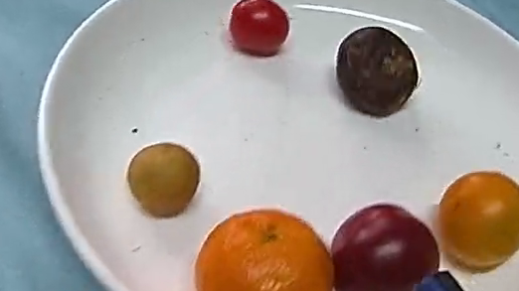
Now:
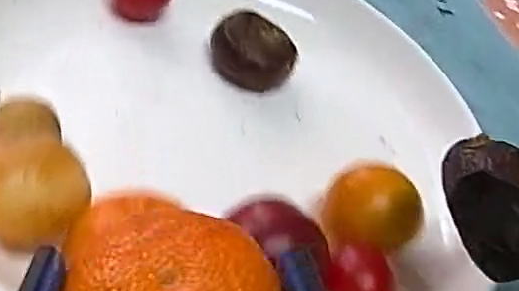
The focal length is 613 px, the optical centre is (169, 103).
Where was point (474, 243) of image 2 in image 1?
moved
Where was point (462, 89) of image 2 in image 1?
out of view
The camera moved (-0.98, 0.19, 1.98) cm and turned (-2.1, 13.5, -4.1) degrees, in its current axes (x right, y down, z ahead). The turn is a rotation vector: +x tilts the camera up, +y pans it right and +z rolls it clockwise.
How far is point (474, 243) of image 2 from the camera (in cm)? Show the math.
In image 1: it moved, so can't triangulate
Depth by eye ≈ 16.0 cm
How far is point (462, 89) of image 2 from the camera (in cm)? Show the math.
In image 1: out of view, so can't triangulate
Depth by eye ≈ 33.7 cm
